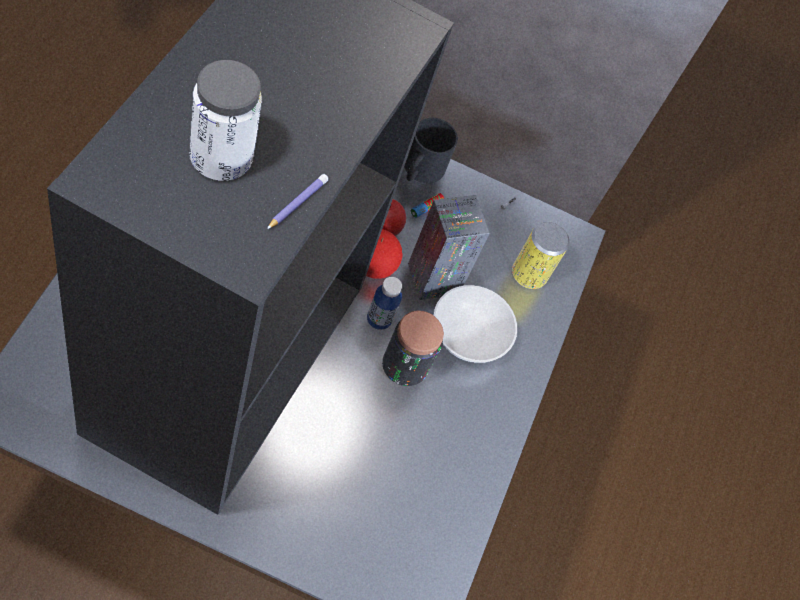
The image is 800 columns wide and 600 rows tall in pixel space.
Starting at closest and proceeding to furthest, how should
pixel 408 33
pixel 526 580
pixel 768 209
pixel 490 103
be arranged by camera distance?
pixel 408 33, pixel 490 103, pixel 526 580, pixel 768 209

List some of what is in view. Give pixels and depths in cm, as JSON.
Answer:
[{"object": "jar", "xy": [413, 348], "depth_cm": 170.5}, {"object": "bowl", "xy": [476, 323], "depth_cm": 189.3}]

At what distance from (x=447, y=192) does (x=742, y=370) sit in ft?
4.208

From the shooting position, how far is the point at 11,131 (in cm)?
284.1

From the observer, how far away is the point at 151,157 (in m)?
1.157

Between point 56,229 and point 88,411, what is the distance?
1.501ft

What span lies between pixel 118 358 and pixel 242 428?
0.377 meters

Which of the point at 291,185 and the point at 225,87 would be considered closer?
the point at 225,87

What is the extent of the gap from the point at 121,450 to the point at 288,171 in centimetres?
63.5

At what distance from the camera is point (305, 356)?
1786 mm

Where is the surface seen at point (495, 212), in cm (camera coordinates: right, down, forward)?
(17.2, -15.8, 201.9)

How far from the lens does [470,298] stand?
1891 mm

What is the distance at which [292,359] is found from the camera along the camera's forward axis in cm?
177.9

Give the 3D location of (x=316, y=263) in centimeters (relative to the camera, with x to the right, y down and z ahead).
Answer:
(-11.2, -4.9, 150.5)

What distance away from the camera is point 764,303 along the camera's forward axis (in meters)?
3.059

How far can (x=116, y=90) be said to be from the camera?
9.738 feet

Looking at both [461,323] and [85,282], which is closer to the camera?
[85,282]

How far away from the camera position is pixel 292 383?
175.9 centimetres
